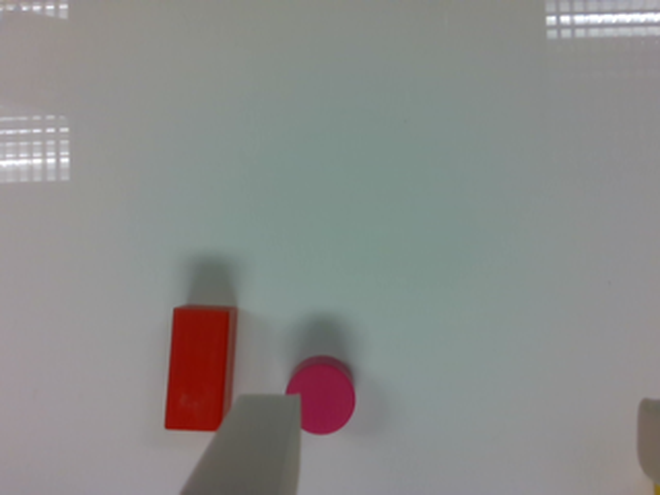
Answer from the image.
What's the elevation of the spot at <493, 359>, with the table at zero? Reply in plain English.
It's 0.0 cm up.
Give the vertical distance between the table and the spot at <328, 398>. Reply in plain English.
It's 2.5 cm up.
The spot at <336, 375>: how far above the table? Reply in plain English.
It's 2.5 cm up.
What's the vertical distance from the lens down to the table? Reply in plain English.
It's 33.7 cm up.
